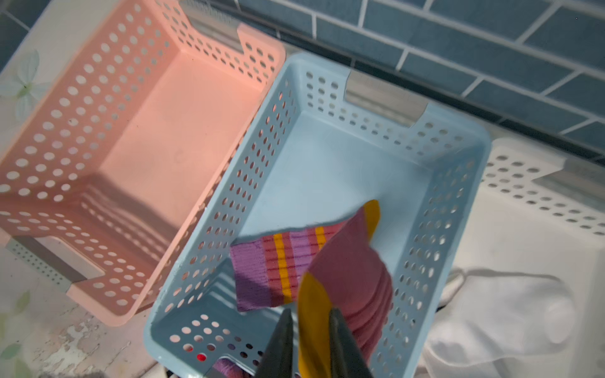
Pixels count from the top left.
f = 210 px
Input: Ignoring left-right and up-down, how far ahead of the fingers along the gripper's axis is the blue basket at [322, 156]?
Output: 21 cm
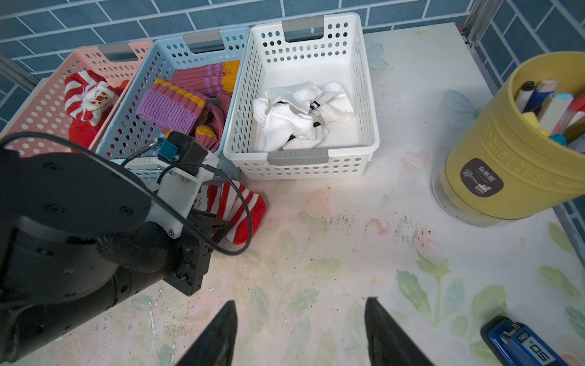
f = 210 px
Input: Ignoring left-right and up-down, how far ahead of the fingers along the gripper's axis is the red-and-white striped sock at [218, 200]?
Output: 19 cm
